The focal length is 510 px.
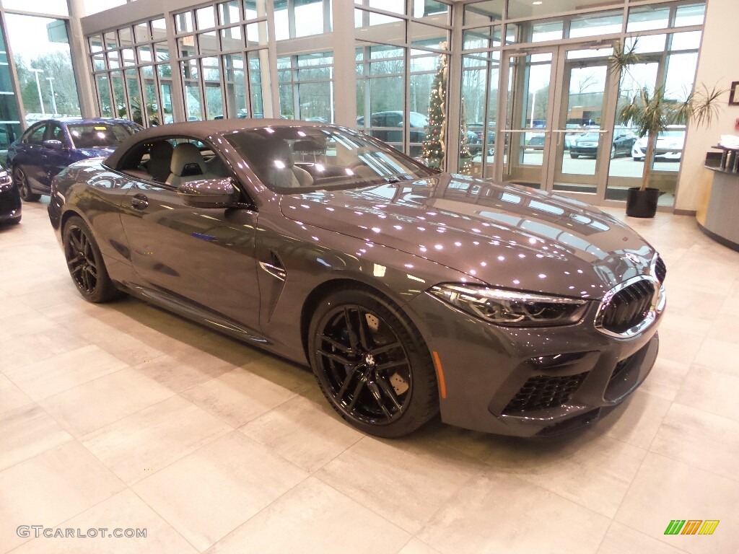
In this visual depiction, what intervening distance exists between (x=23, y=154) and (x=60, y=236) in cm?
538

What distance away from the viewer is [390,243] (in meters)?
1.89

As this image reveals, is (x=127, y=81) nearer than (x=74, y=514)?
No

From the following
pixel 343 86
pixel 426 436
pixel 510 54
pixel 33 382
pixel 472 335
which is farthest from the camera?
pixel 510 54

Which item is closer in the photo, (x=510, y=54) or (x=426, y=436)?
(x=426, y=436)

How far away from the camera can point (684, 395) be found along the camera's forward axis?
7.98 ft

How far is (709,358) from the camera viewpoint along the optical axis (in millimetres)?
2801

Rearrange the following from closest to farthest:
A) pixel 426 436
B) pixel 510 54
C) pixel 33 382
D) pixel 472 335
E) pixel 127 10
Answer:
pixel 472 335 → pixel 426 436 → pixel 33 382 → pixel 510 54 → pixel 127 10

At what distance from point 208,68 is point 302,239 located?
9195 millimetres

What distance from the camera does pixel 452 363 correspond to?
1732 mm

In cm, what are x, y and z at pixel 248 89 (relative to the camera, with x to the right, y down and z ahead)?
(-214, -331, 907)

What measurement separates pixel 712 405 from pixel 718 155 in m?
5.38

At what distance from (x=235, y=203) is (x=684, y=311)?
305cm

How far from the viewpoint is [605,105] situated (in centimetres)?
796

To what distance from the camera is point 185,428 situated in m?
2.20

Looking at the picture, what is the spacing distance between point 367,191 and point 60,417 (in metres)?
1.74

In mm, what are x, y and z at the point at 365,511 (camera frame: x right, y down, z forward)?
(-13, 784, 1716)

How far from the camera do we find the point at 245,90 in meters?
9.18

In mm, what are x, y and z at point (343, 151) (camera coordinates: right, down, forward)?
(-148, -701, 2871)

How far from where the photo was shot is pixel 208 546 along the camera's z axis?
1590 mm

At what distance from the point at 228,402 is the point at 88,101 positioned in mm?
13515

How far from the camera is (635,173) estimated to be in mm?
8039

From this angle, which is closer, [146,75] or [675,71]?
[675,71]
